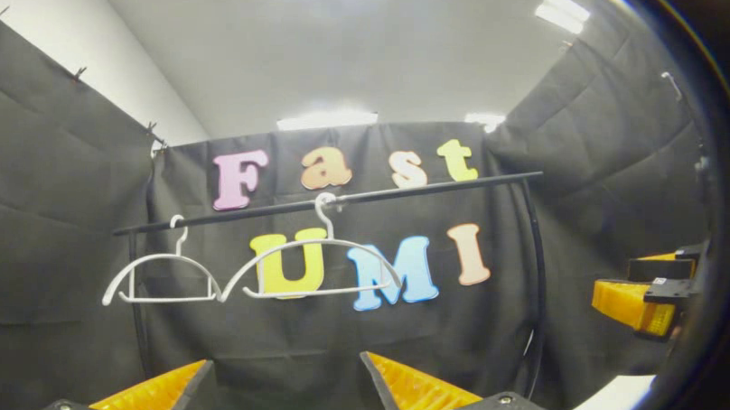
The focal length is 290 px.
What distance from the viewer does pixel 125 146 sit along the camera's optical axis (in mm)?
1081

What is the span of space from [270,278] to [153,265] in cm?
54.7

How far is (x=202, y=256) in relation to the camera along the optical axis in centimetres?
112.0

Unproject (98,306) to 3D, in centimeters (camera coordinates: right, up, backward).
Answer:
(-93.2, -43.3, -65.0)

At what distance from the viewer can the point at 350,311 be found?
106.3 centimetres

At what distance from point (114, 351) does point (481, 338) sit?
4.852 feet

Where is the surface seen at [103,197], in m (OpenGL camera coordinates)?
(-1.084, 0.050, -0.849)

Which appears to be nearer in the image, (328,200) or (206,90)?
(328,200)

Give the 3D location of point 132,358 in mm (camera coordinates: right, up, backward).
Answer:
(-866, -713, -710)

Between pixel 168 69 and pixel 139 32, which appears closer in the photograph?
pixel 139 32

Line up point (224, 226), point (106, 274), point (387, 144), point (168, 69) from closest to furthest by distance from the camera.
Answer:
point (106, 274), point (224, 226), point (387, 144), point (168, 69)

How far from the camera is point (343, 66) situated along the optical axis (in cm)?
256.5

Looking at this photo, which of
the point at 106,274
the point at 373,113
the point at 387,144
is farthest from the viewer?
the point at 373,113

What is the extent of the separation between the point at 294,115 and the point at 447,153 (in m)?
2.29

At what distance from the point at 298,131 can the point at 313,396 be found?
1474 millimetres

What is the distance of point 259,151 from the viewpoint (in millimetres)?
1432

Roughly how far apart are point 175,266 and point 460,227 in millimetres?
1266

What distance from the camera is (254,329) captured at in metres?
0.97

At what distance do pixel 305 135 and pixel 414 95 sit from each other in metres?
1.97

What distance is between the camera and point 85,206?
0.72m

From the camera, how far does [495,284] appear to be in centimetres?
116.5

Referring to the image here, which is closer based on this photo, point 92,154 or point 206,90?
point 92,154

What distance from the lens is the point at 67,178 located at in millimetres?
642
